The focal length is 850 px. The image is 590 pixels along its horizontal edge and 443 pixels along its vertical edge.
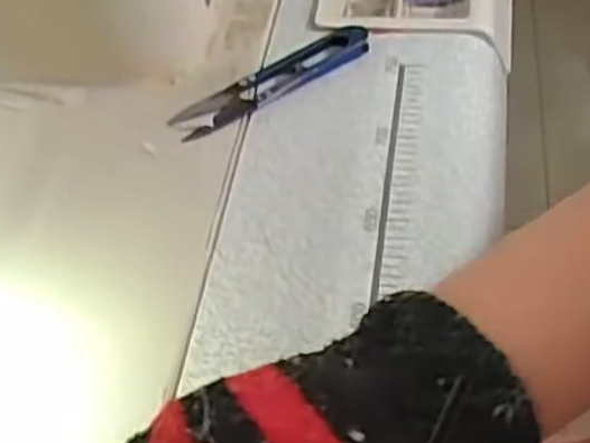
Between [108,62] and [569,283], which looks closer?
[569,283]

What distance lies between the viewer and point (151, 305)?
1.124ft

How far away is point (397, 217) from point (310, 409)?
14.5 cm

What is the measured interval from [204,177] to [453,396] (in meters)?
0.178

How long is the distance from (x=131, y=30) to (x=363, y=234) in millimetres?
155

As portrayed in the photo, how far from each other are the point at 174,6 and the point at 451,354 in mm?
247

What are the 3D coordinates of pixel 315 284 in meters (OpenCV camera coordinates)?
(0.008, 0.026, 0.342)

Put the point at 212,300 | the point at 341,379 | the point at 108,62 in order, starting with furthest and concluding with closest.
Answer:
1. the point at 108,62
2. the point at 212,300
3. the point at 341,379

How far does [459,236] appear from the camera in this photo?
354mm

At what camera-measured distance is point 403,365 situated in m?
0.250

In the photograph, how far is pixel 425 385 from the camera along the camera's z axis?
0.800ft

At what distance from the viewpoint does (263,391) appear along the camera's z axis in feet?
0.801

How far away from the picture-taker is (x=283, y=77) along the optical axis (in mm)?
420

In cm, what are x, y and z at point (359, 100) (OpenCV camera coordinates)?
(3.0, -5.6, 41.4)

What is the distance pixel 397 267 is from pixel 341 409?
119mm

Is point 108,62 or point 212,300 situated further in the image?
point 108,62

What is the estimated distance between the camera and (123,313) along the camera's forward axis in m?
0.340

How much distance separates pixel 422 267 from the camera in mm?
345

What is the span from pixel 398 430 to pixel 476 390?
2.7 centimetres

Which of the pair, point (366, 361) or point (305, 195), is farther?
point (305, 195)

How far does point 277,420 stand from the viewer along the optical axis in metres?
0.232

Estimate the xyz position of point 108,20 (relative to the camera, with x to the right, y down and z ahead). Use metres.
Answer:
(-0.087, -0.092, 0.412)

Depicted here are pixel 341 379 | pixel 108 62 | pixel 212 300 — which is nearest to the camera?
pixel 341 379
